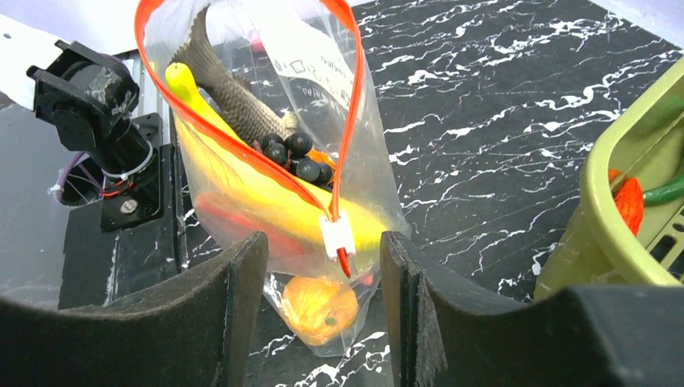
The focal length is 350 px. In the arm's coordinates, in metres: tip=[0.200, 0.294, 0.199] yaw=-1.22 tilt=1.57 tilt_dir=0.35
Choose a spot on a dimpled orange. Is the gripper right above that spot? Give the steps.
Dimpled orange: pixel (319, 303)
Going straight down, the gripper lands at: (353, 357)
Offset right in the image ≈ -0.021 m
Offset up in the image ≈ 0.025 m
Image right, in the arm's axes = (cos(yaw), sin(yaw)) = (cos(-1.22), sin(-1.22)) = (0.344, -0.939)
Image up, in the arm's axes = (-sin(yaw), cos(yaw)) = (0.939, 0.344)
Move = offset right × image right + offset up × image up = -0.021 × (0.344, -0.939) + 0.025 × (0.939, 0.344) = (0.016, 0.028) m
Goal = tip + move = (0.200, 0.294) + (0.016, 0.028) = (0.216, 0.322) m
Length of the move = √(0.016² + 0.028²) = 0.032 m
Lined up (within 0.02 m)? 0.032 ≥ 0.02, so no
